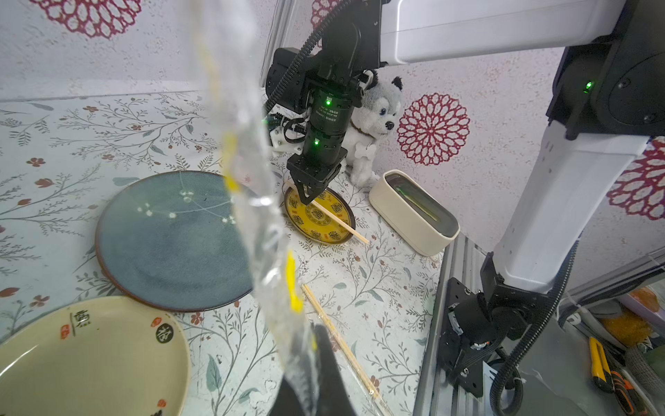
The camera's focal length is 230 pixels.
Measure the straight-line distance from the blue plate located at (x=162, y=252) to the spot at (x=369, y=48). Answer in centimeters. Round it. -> 32 centimetres
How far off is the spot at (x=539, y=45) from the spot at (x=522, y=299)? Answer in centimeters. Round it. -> 28 centimetres
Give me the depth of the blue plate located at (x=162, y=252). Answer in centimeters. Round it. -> 28 centimetres
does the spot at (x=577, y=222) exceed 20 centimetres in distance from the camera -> yes
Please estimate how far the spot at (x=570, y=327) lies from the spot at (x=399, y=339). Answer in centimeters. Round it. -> 55 centimetres
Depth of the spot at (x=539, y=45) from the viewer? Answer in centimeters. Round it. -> 20 centimetres
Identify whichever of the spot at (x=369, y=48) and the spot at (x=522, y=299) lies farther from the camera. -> the spot at (x=522, y=299)
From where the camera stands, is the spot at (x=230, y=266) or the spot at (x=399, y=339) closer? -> the spot at (x=230, y=266)
